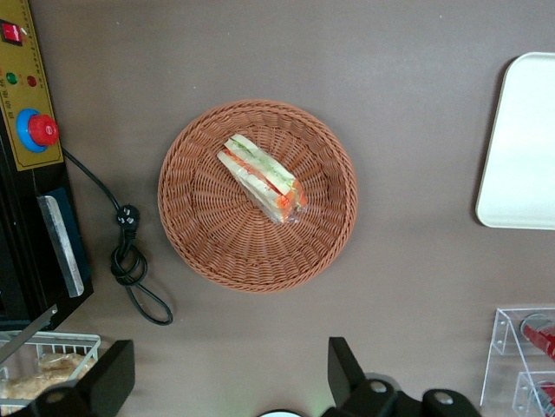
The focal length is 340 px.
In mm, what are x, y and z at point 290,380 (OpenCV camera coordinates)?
(20, 324, 647)

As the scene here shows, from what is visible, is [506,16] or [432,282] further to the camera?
[432,282]

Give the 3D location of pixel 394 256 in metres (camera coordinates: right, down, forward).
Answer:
(0.196, 0.075, 0.577)

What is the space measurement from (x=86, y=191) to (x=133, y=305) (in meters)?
0.21

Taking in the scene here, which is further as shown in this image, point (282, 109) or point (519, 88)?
point (519, 88)

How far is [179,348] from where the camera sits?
0.63 meters

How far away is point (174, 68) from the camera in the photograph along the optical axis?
0.50 meters

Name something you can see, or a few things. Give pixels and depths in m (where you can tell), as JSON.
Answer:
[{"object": "tray", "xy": [524, 148], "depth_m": 0.526}, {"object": "basket", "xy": [212, 248], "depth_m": 0.547}, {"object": "sandwich", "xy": [263, 179], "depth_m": 0.437}, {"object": "coiled black cable", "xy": [130, 261]}]

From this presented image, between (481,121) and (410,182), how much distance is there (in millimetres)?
139

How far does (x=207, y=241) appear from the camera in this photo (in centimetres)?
54.7

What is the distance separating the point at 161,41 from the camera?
48.9 cm

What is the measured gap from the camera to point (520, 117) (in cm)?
51.3

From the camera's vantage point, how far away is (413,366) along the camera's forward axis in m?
0.64

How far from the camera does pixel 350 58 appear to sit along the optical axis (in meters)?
0.49

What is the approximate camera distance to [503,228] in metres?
0.56

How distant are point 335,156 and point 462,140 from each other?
0.705 ft

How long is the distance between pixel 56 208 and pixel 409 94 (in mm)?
534

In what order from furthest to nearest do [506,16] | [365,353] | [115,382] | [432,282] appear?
[365,353], [432,282], [506,16], [115,382]
